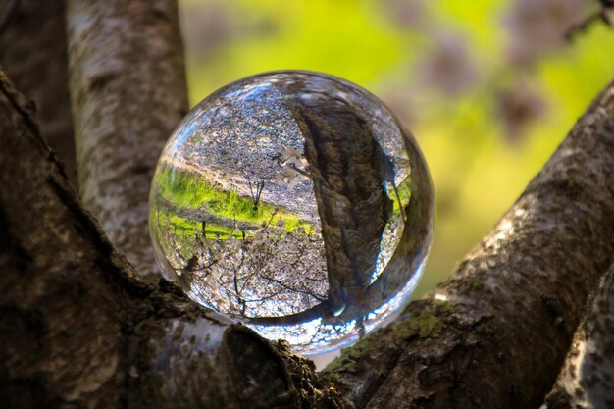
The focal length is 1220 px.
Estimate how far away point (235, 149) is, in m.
0.341
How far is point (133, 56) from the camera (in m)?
0.476
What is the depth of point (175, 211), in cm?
34.7
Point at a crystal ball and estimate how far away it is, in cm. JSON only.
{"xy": [294, 208], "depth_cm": 33.5}
